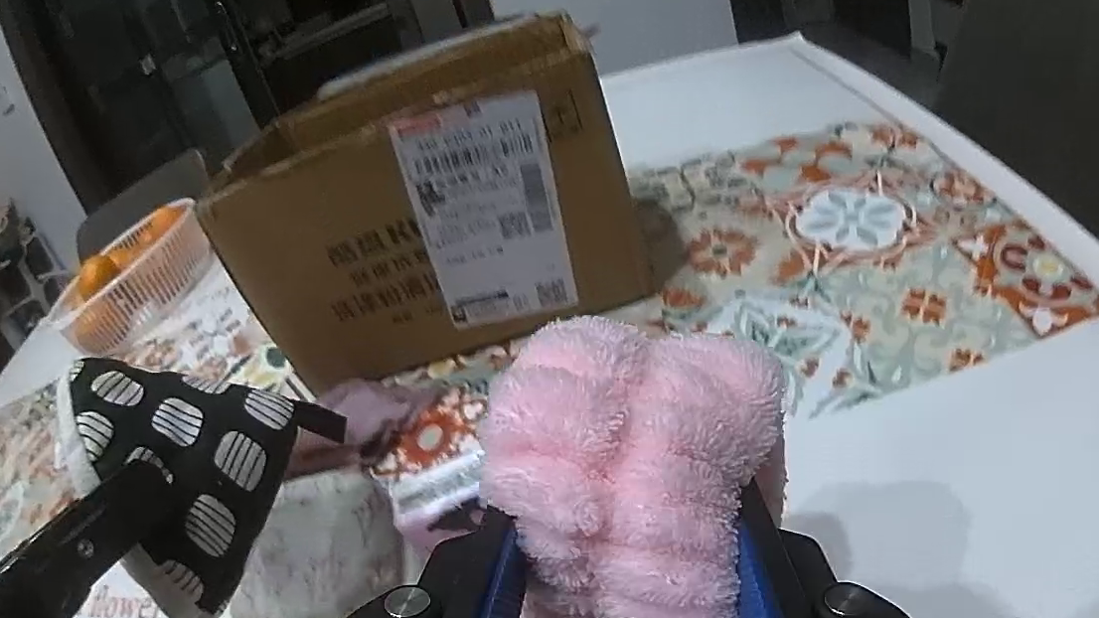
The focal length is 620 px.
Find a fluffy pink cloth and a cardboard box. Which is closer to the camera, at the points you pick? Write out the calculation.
Fluffy pink cloth: at (622, 444), depth ≈ 10.2 cm
Cardboard box: at (445, 207), depth ≈ 29.9 cm
Comparison: 10.2 < 29.9
Closer: fluffy pink cloth
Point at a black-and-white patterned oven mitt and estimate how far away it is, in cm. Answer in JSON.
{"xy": [219, 444], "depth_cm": 15.1}
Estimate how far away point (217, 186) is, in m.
0.301
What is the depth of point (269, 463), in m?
0.159
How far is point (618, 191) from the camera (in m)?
0.312
